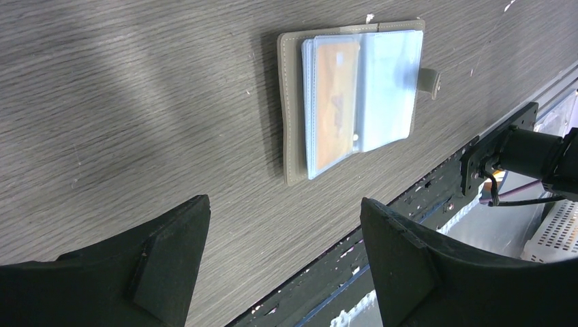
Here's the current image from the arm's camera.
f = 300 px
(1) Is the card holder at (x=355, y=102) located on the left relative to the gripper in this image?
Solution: No.
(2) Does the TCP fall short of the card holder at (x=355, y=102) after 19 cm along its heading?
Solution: No.
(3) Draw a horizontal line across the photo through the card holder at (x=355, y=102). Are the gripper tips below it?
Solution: Yes.
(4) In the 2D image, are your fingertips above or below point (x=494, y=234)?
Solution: Above.
